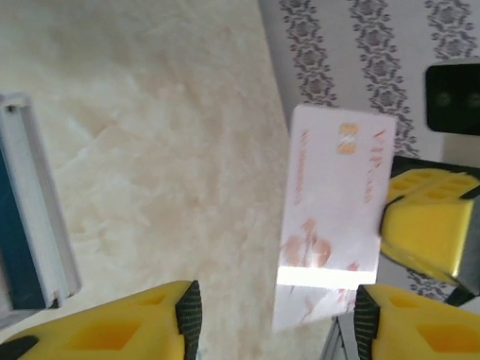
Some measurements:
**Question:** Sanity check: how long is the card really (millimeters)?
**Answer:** 84

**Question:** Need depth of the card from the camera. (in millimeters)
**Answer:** 145

